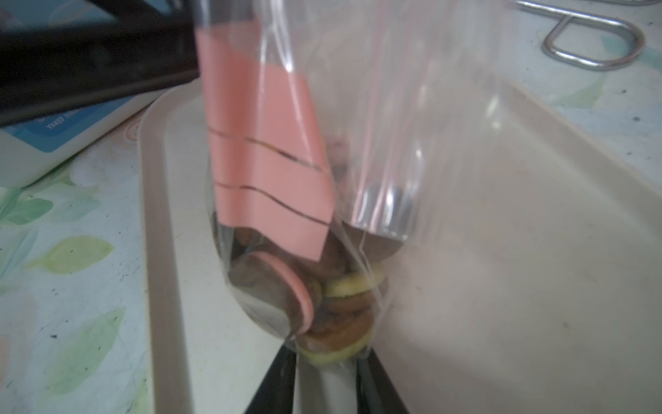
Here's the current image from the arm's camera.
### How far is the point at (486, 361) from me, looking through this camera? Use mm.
I'd estimate 90 millimetres.

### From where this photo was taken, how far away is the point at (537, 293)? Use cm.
9.6 centimetres.

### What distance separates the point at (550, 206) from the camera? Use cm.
It's roughly 10.9 centimetres from the lens.

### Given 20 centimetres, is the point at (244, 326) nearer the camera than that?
yep

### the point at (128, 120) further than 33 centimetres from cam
nope

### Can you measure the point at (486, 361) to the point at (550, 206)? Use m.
Around 0.074 metres.

